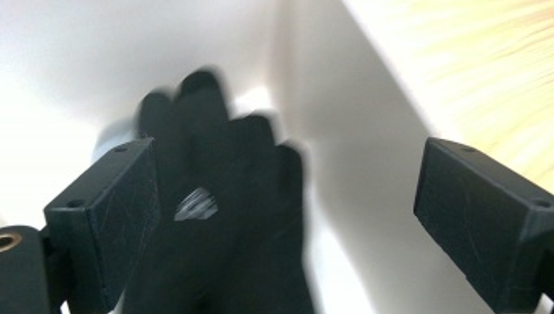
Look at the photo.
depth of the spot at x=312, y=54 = 0.217 metres
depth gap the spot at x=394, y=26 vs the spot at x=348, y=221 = 0.117 metres
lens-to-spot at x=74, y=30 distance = 0.187 metres
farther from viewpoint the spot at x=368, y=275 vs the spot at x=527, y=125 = The spot at x=527, y=125
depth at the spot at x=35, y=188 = 0.228 metres
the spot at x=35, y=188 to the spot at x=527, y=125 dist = 0.402 metres
